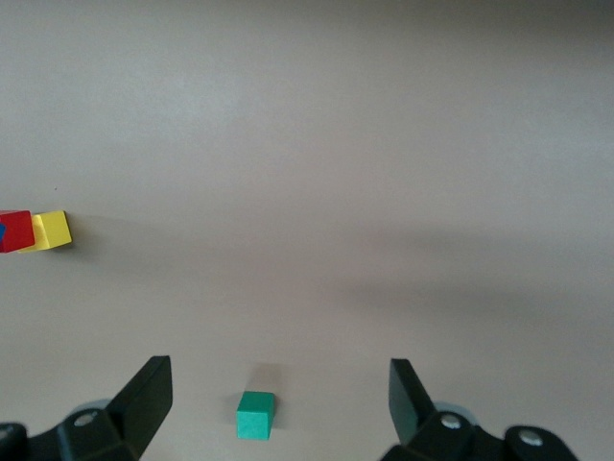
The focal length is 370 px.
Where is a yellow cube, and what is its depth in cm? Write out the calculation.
Position in the image: (52, 232)
Edge pixels: (39, 214), (45, 248)
Size in the image = sqrt((45 - 39)^2 + (248 - 214)^2) = 35 px
Actual size ≈ 4.9 cm
Distance from the camera = focal length * actual size / size in the image = 370 * 4.9 / 35 = 51.8 cm
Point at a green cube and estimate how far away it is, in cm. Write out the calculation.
Position in the image: (256, 407)
Edge pixels: (237, 414), (272, 416)
Size in the image = sqrt((272 - 237)^2 + (416 - 414)^2) = 35 px
Actual size ≈ 5.4 cm
Distance from the camera = focal length * actual size / size in the image = 370 * 5.4 / 35 = 57.1 cm
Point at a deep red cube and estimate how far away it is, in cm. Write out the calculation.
Position in the image: (17, 237)
Edge pixels: (17, 210), (17, 249)
Size in the image = 249 - 210 = 39 px
Actual size ≈ 5.1 cm
Distance from the camera = focal length * actual size / size in the image = 370 * 5.1 / 39 = 48.4 cm
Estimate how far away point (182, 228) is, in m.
0.556
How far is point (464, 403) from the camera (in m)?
0.587
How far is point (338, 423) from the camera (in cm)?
60.7
